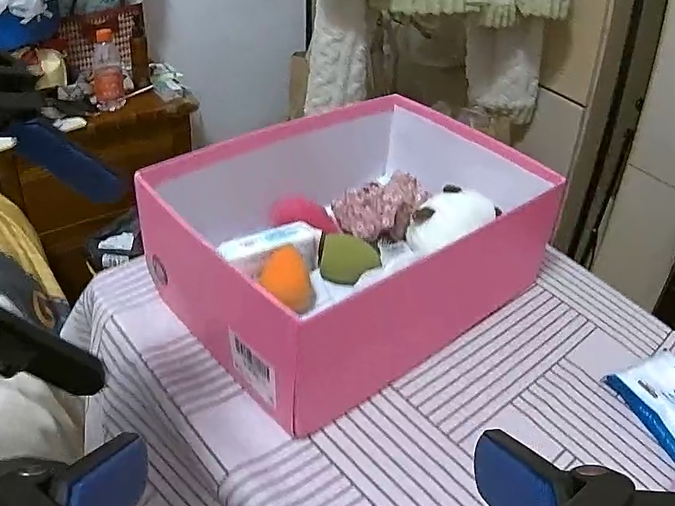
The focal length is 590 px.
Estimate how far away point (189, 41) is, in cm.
144.8
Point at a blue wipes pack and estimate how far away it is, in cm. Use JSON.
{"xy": [661, 389], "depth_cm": 39.4}
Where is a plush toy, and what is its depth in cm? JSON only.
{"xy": [451, 216], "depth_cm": 47.4}
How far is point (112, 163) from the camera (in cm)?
116.2
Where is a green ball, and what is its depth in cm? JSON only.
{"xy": [346, 255], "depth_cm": 47.7}
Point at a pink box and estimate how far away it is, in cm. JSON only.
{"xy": [311, 368], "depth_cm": 33.7}
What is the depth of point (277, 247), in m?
0.469
